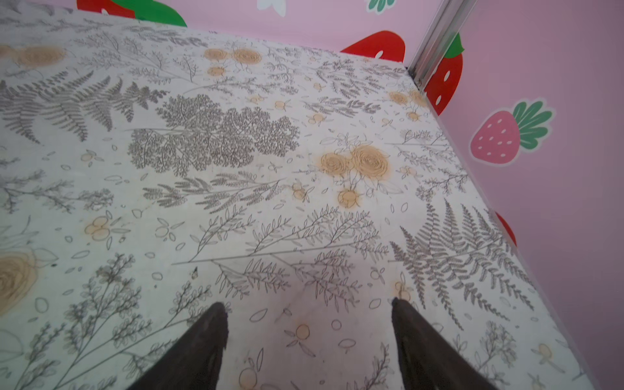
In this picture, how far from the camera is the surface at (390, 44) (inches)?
14.5 in
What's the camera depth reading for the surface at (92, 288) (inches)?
5.2 in
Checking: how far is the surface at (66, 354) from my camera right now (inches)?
4.5 in
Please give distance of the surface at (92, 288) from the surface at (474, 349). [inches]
9.9 in
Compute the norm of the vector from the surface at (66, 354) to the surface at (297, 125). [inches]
9.0 in
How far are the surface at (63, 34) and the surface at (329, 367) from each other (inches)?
16.8 in
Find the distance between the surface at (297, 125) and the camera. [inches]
9.7 in
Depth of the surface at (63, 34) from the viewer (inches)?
10.2 in
